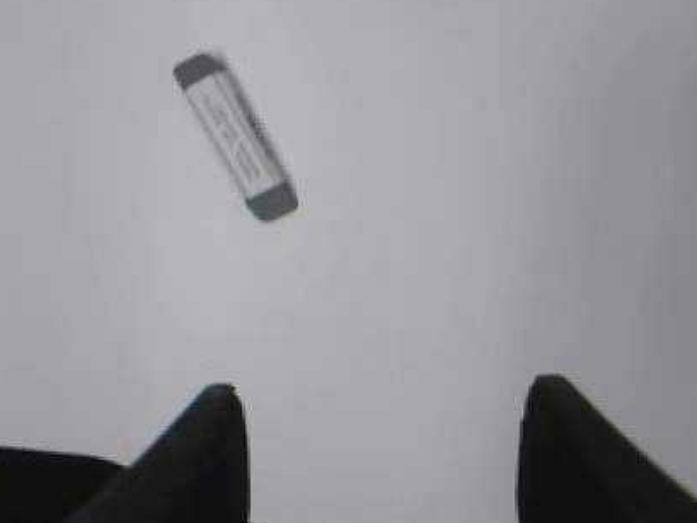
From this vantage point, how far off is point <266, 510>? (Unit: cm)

34.0

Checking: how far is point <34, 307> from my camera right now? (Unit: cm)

33.4

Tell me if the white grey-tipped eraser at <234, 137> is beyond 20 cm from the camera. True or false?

true

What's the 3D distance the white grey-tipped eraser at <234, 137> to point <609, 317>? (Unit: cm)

15.1

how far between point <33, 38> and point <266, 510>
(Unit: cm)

20.0

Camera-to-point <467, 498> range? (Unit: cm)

32.7

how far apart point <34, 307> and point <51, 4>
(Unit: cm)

11.4

